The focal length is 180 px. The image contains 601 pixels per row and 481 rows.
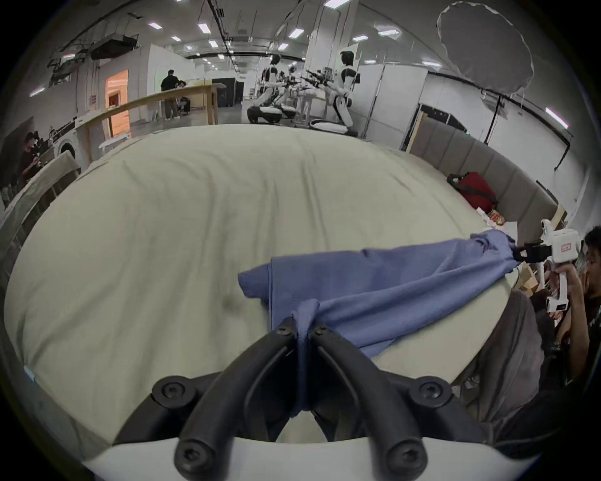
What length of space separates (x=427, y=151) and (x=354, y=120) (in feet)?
9.647

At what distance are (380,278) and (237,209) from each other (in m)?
0.208

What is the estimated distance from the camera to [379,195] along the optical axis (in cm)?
37.4

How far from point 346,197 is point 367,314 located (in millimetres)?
242

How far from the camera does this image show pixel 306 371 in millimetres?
82

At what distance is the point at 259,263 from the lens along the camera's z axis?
7.33 inches

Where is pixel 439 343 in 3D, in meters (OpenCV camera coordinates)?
(0.160, 0.118, 0.141)

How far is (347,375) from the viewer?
0.058m

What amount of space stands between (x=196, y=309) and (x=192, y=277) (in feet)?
0.119

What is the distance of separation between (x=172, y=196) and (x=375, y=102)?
3.709 metres

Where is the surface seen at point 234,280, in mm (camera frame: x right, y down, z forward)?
(-65, 39, 166)

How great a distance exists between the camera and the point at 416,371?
0.119m

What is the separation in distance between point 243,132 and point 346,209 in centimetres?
61.4

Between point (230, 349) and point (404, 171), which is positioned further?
point (404, 171)

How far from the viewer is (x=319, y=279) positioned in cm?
16.2

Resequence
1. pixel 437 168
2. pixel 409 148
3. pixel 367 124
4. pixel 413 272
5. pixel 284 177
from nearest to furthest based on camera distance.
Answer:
pixel 413 272 < pixel 284 177 < pixel 437 168 < pixel 409 148 < pixel 367 124

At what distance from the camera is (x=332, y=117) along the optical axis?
11.949 feet

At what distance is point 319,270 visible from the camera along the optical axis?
0.168 metres

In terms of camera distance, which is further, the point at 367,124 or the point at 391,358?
the point at 367,124

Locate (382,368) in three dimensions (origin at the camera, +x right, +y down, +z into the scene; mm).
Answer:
(74, 115, 123)

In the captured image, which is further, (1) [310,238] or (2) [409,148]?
(2) [409,148]

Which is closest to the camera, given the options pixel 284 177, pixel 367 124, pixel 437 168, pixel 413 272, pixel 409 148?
pixel 413 272

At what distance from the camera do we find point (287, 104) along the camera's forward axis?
3942 mm
